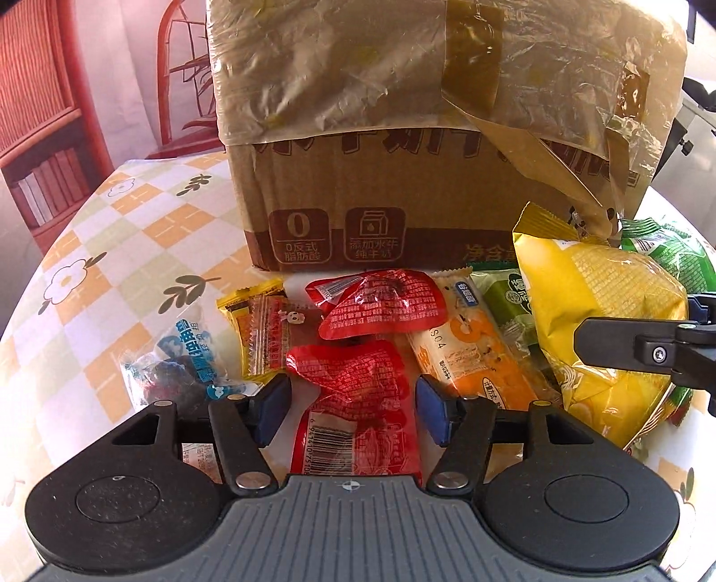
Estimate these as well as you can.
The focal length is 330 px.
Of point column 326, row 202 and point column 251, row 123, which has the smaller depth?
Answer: point column 251, row 123
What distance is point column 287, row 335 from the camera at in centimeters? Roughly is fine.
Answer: 17 centimeters
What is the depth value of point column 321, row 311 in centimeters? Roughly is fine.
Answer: 18 centimeters
